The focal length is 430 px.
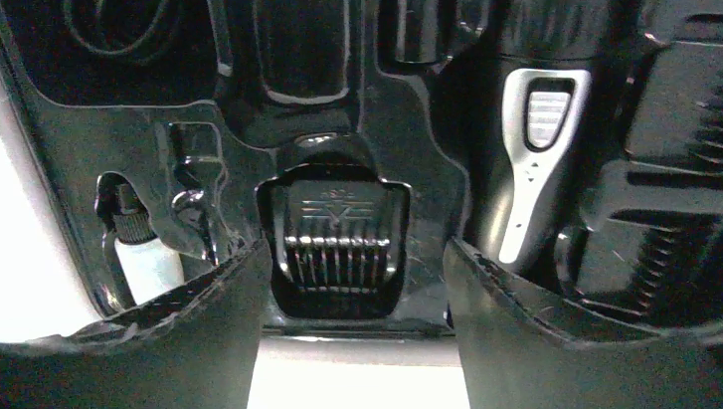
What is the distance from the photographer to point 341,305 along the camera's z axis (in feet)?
0.56

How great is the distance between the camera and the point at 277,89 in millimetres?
158

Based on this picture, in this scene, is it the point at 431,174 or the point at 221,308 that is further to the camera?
the point at 431,174

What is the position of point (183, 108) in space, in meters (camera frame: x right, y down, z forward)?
(-0.055, -0.029, 0.130)

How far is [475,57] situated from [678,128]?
67mm

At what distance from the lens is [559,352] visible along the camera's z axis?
0.07 meters

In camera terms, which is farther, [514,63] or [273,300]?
[273,300]

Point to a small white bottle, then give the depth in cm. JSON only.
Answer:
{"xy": [147, 260], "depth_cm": 16.0}

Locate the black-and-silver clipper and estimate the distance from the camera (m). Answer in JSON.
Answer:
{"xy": [542, 116], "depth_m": 0.129}

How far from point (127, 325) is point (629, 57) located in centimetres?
14.2

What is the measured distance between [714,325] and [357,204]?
0.476ft

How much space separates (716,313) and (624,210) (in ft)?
0.20

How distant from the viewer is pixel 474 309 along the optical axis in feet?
0.36

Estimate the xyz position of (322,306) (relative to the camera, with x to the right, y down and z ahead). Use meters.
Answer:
(-0.016, 0.041, 0.172)

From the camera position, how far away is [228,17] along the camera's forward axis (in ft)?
0.44

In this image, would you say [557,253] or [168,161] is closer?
[168,161]

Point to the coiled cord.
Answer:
(127,7)

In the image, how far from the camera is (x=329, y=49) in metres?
0.15

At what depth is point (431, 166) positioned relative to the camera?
0.14 meters

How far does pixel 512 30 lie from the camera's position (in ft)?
0.39
